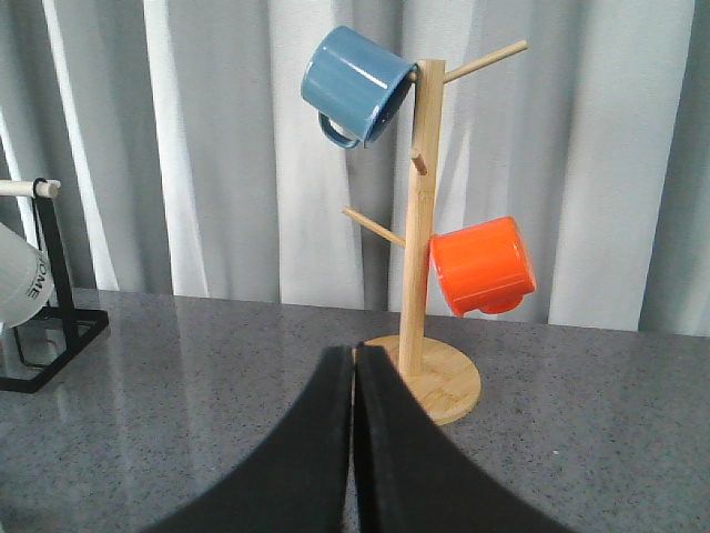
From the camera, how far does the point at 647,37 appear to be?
1.605 ft

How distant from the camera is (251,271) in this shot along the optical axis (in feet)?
2.255

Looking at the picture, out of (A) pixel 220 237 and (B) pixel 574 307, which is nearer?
(B) pixel 574 307

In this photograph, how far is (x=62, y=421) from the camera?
0.466m

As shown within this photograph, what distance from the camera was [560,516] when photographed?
38.1 centimetres

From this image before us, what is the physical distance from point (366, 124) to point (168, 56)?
0.278 meters

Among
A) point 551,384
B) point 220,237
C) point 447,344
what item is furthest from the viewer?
point 220,237

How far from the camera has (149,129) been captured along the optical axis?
0.647 meters

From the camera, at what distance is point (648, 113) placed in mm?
513

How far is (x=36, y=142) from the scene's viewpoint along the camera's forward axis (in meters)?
0.661

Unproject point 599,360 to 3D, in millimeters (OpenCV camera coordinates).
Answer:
(253, 108, 560)

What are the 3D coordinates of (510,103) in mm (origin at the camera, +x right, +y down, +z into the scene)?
(158, -148, 544)

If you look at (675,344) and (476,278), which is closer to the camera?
(476,278)

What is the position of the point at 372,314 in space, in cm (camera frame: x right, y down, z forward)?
(2.5, 7.2, 64.3)

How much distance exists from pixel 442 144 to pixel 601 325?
0.909ft

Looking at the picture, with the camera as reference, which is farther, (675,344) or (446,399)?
(675,344)

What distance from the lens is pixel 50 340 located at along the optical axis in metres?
0.571

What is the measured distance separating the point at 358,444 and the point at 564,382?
48.7cm

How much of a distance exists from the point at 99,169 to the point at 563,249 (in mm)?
533

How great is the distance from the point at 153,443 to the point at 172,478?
0.045m

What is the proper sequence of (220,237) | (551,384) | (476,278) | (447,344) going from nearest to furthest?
(476,278) < (551,384) < (447,344) < (220,237)

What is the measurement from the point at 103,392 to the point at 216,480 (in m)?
0.163

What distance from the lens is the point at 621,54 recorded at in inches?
19.75
